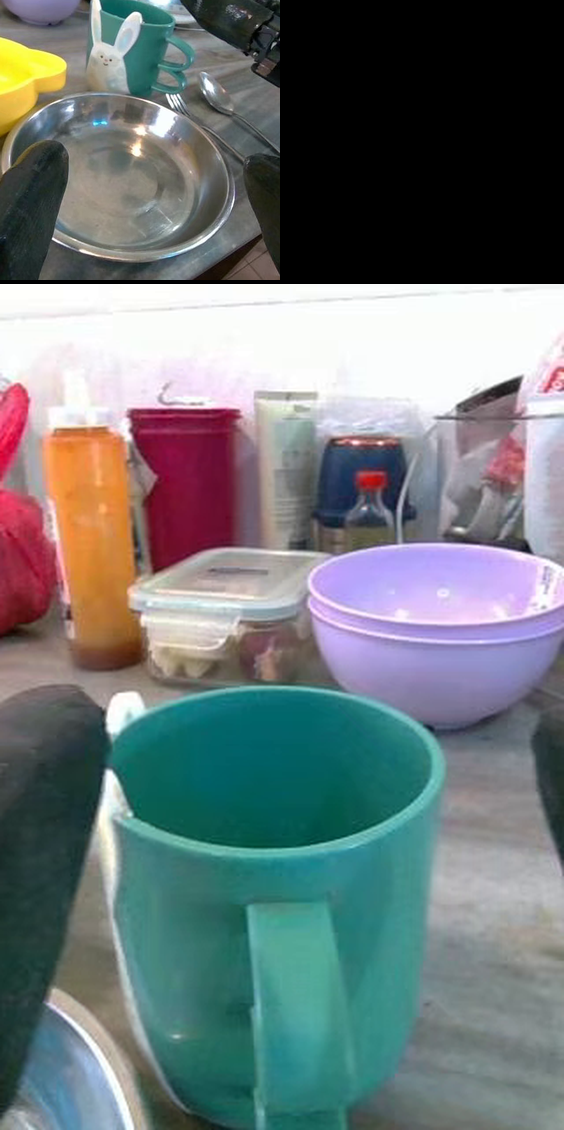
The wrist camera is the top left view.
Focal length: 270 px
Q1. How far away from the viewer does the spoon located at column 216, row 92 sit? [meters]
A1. 0.330 m

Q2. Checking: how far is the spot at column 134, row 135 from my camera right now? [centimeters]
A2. 24.0 cm

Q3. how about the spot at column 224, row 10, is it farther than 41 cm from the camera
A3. no

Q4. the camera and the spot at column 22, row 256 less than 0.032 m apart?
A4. no

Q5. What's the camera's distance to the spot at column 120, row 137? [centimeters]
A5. 23.6 cm

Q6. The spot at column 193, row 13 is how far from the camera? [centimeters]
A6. 18.8 cm

